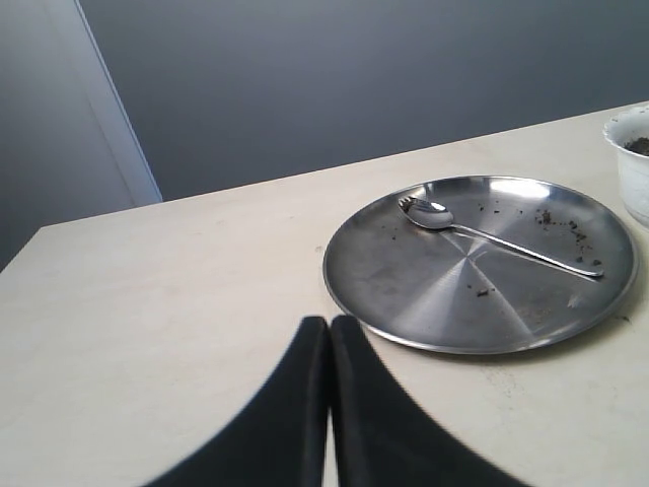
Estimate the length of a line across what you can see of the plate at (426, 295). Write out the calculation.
Actual span ≈ 26.3 cm
Opposite edges: (322, 265), (636, 265)
Span in the image = 636 − 322 = 314 px
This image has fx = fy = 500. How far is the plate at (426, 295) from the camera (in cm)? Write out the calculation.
Depth = focal length × actual span / span in the image = 500 × 26.3 / 314 = 41.9 cm
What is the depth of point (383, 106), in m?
1.061
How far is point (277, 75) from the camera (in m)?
1.018
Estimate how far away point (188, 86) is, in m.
1.020
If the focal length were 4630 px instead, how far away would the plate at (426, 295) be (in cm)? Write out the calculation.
Depth = focal length × actual span / span in the image = 4630 × 26.3 / 314 = 387.8 cm
